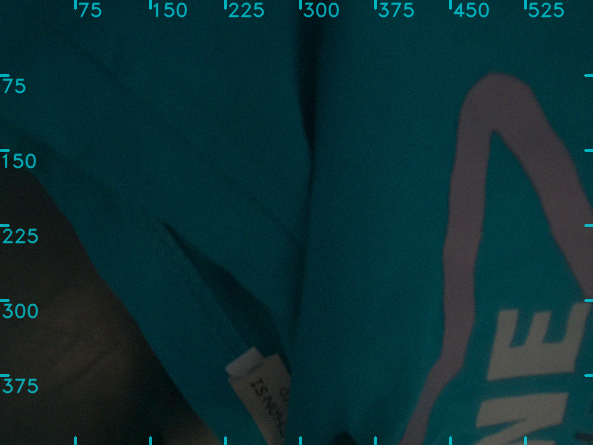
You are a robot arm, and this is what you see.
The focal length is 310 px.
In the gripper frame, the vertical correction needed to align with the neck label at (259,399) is 1.3 centimeters up.
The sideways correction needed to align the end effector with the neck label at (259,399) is 0.3 centimeters to the right.
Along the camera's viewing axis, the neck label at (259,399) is 9.0 centimeters out.
